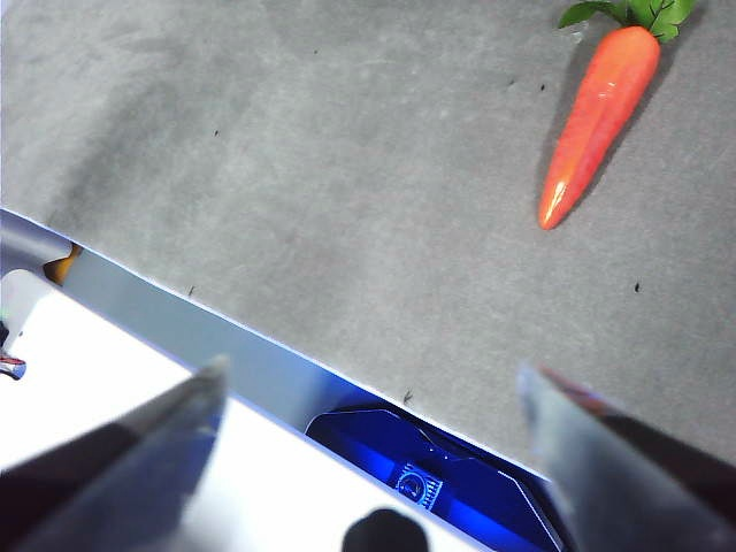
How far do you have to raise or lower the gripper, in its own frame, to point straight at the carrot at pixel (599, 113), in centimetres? up by 4.8 centimetres
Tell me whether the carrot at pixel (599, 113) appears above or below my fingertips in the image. above
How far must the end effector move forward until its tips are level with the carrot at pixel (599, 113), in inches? 9.1 inches
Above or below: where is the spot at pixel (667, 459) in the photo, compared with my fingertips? below
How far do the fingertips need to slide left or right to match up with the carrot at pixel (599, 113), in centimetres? right by 14.2 centimetres
